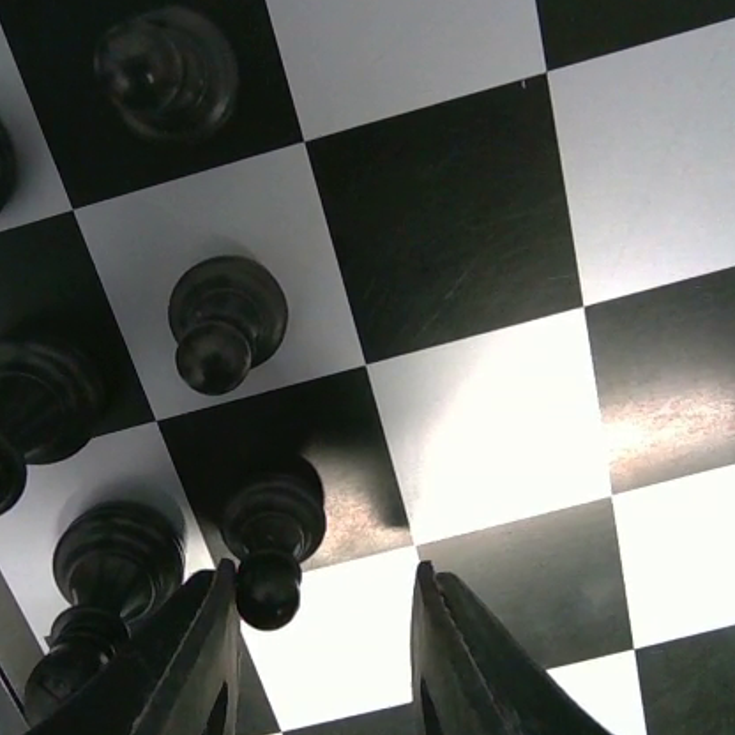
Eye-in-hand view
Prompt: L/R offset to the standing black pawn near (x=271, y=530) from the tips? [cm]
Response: left: 0.8

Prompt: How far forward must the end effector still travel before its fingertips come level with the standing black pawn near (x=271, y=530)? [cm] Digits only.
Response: 0.7

